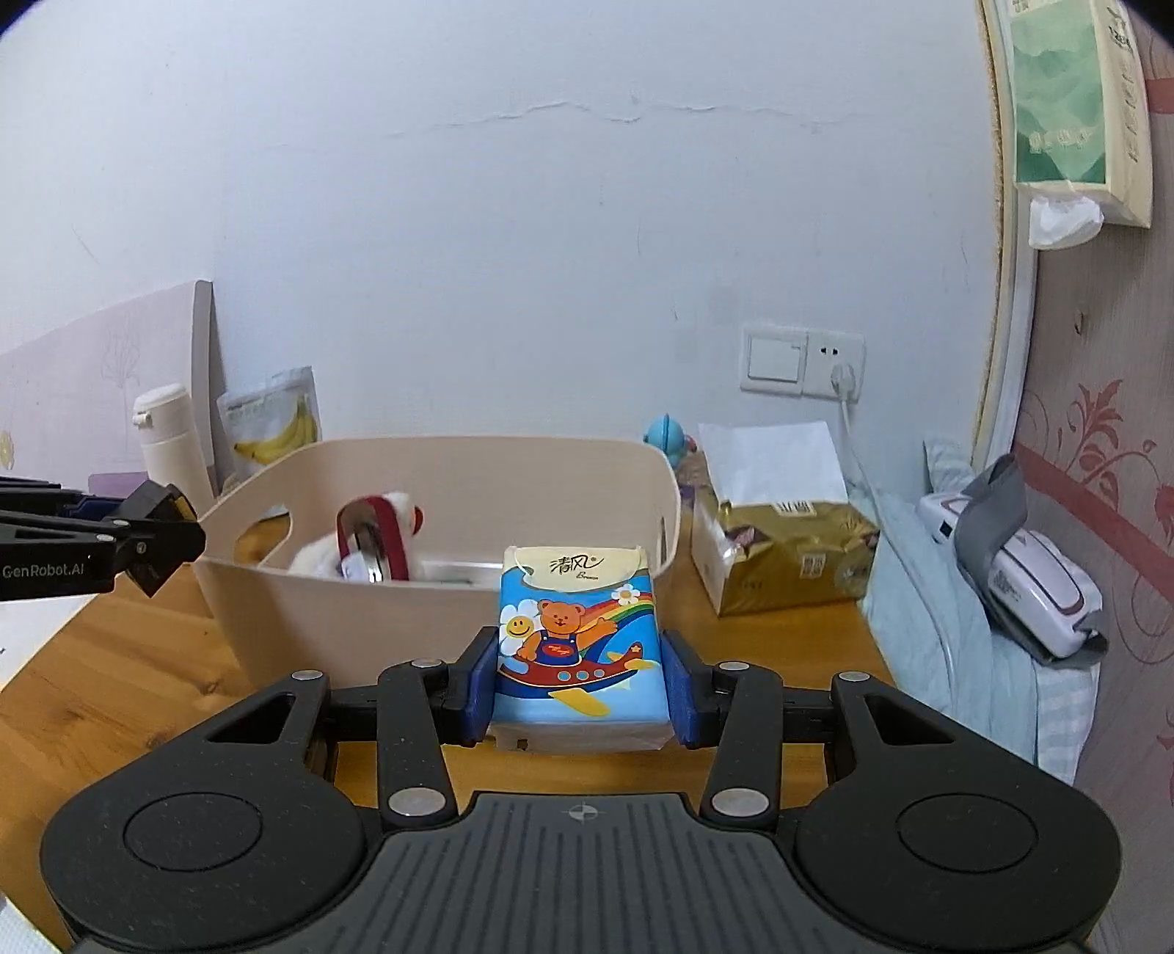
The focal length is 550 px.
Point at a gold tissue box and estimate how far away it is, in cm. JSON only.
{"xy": [760, 558], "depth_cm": 38.4}
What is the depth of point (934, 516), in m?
0.509
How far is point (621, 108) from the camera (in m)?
0.542
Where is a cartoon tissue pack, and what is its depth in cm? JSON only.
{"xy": [580, 677], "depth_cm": 12.7}
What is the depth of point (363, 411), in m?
0.753
